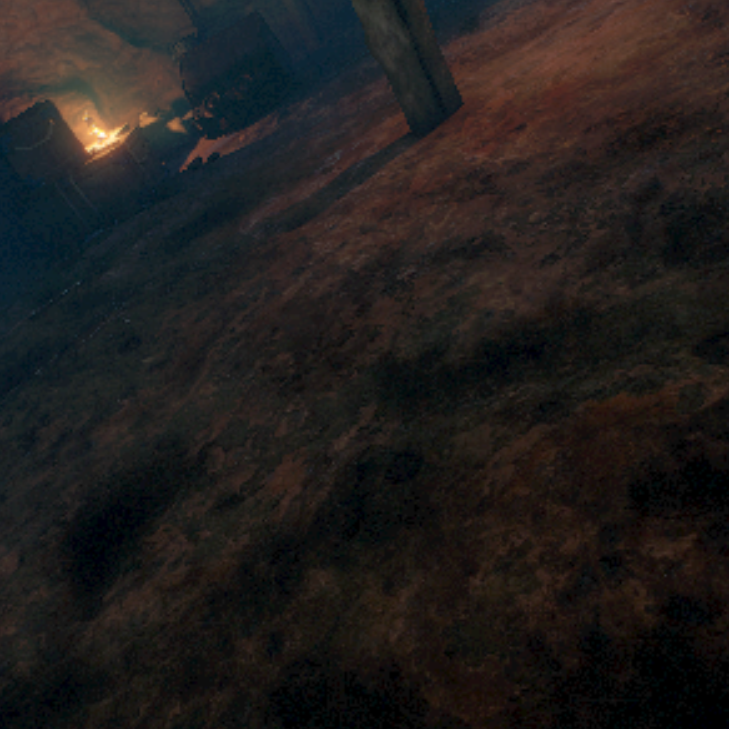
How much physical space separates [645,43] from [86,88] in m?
11.6

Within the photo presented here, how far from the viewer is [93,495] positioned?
5.05 m

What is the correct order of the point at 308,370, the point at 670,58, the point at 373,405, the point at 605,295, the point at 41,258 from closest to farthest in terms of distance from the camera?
the point at 605,295, the point at 373,405, the point at 308,370, the point at 670,58, the point at 41,258

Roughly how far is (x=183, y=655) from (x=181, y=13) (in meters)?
14.6

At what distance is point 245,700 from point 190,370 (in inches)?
121

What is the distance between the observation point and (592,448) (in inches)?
121

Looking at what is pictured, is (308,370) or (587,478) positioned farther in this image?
(308,370)

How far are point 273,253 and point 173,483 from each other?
2.72 metres

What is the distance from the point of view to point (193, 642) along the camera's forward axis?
3440 millimetres

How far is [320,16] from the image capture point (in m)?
15.2

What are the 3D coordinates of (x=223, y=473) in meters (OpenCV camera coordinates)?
(-0.79, 0.62, 4.49)

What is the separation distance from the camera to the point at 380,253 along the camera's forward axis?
19.4ft

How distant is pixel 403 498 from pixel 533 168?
319 centimetres

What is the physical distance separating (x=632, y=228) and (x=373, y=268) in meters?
1.98

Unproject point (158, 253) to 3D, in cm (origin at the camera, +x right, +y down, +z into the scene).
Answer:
(-231, -122, 909)

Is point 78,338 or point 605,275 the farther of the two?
point 78,338

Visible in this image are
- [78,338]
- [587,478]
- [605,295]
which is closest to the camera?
[587,478]

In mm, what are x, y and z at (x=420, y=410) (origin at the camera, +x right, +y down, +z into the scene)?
(289, 245, 4062)

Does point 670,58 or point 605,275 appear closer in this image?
point 605,275

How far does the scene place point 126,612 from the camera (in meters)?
3.89

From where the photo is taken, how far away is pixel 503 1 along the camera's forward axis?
1043 cm

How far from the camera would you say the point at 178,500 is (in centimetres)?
449

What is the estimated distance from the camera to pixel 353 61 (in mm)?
11788
